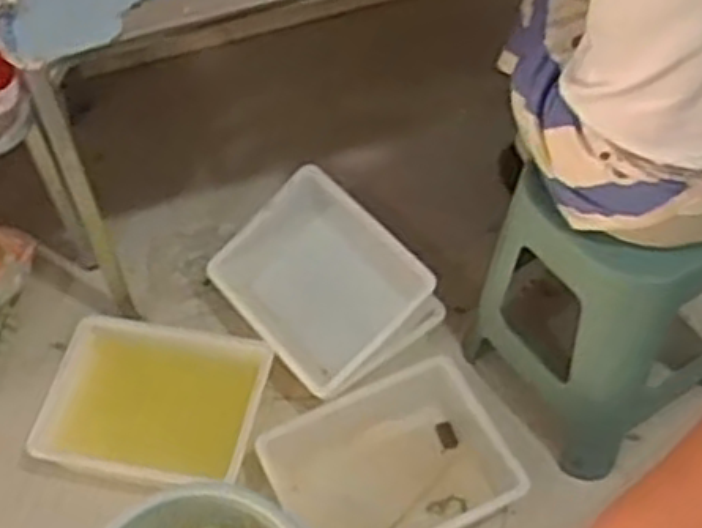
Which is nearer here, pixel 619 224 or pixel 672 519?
pixel 672 519

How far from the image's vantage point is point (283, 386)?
1660 mm

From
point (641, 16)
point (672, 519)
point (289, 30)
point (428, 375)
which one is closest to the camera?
point (672, 519)

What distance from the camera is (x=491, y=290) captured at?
152.4cm

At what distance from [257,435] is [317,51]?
83.6cm

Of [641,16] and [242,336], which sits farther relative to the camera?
[242,336]

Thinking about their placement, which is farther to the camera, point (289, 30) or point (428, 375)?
point (289, 30)

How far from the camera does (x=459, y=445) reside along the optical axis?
1.612m

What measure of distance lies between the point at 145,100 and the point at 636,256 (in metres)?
1.188

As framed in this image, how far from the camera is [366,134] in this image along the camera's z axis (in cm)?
218.3

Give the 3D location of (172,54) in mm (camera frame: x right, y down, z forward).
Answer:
(-360, -423, 1994)

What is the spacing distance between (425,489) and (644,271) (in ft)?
1.865

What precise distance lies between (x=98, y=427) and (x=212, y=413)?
0.194m

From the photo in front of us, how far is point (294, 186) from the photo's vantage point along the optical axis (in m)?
1.676

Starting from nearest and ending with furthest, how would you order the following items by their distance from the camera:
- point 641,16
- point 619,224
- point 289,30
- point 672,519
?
point 672,519 → point 641,16 → point 619,224 → point 289,30

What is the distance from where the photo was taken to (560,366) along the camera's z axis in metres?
1.488

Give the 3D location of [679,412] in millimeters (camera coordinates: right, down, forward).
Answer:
(506, 230, 1543)

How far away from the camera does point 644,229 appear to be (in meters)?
1.243

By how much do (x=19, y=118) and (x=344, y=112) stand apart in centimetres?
81.8

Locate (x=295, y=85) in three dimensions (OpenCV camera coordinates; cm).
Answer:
(-11.7, -37.6, 209.4)

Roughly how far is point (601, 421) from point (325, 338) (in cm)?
47.8

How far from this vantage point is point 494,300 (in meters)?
1.530

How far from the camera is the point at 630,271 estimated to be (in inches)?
49.43
